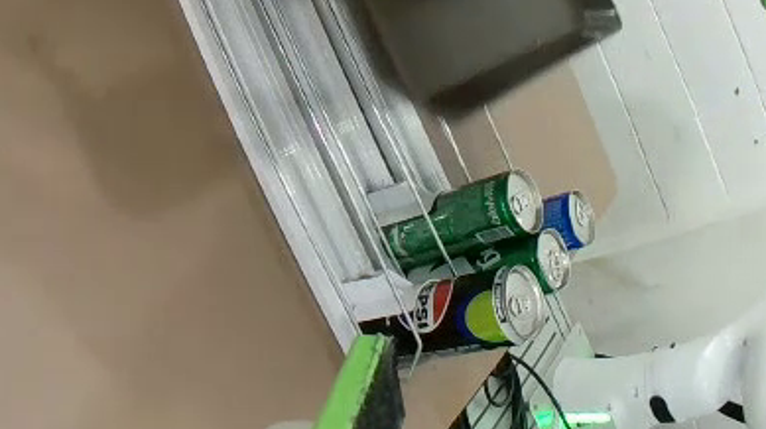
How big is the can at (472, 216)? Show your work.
Physical size ≈ 12.8 cm
Endpoints: (386, 242), (539, 197)
Size in the image = √((539 - 386)² + (242 - 197)²) = 159 px
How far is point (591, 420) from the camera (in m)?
0.965
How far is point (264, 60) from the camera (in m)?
0.537
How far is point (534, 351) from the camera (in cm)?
101.5
